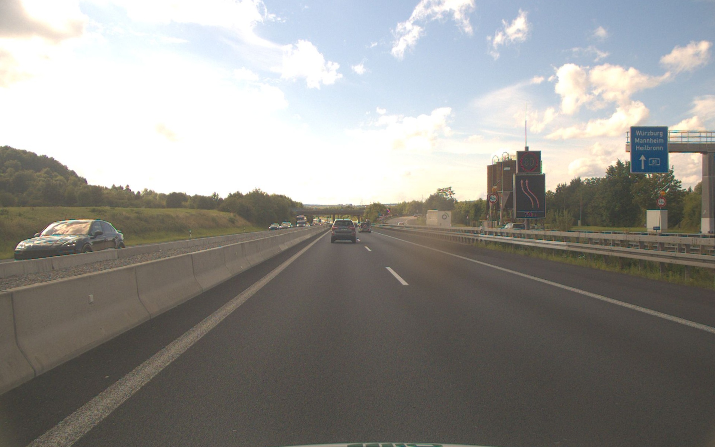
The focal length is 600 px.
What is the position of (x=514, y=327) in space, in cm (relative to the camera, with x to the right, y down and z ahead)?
(224, 151, 889)

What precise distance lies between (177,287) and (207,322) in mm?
2296

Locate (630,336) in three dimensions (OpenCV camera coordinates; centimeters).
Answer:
(365, 152, 823)

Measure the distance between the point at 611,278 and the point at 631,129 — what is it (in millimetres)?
34075

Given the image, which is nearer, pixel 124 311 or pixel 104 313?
pixel 104 313

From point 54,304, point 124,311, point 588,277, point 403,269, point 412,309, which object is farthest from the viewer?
point 403,269

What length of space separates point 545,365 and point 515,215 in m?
29.3

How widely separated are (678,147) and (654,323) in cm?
4387

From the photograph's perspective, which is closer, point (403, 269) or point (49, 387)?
point (49, 387)

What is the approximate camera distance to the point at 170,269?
11029 millimetres

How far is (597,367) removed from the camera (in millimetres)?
6503

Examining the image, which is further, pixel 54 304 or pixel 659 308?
pixel 659 308

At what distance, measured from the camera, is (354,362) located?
6628 millimetres

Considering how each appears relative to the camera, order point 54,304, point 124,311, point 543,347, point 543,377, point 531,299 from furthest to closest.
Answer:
1. point 531,299
2. point 124,311
3. point 543,347
4. point 54,304
5. point 543,377

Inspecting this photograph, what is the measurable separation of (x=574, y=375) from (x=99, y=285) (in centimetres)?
585

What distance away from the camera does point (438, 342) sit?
7853 millimetres

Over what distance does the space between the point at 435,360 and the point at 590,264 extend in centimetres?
1706

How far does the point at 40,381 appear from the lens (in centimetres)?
571

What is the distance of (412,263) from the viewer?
879 inches

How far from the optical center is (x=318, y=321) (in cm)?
946

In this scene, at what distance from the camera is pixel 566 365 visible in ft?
21.6

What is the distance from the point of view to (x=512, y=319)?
31.9 feet

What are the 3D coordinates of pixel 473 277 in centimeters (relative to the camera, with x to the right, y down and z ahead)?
(314, 156, 1707)
